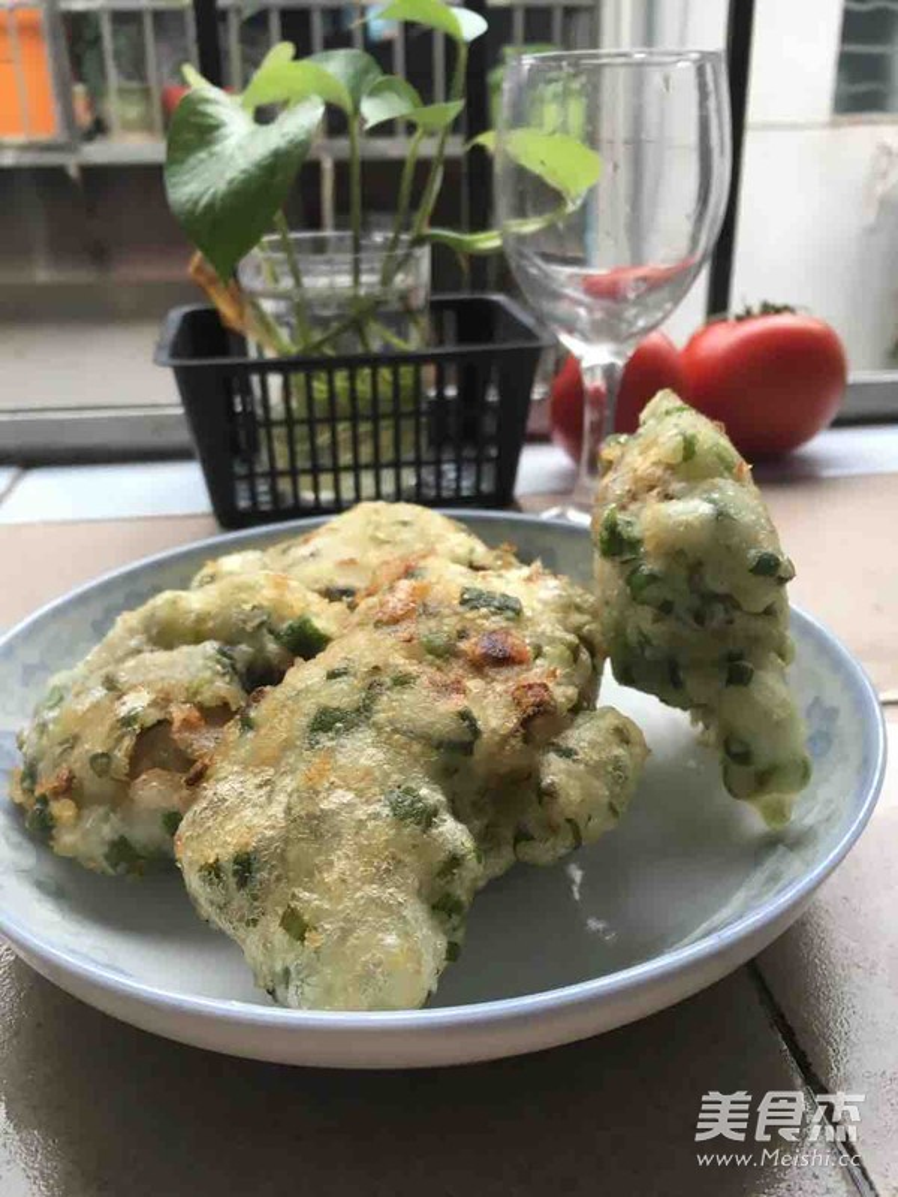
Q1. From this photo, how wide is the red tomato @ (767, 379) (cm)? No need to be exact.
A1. 6 cm.

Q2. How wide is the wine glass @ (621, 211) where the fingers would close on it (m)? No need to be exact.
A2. 0.08 m.

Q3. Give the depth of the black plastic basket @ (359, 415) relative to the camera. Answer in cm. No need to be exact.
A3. 64 cm.

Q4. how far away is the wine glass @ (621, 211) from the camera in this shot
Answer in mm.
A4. 604 mm.

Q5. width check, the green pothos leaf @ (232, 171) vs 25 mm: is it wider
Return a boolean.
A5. True

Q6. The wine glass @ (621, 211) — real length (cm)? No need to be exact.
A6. 16 cm.

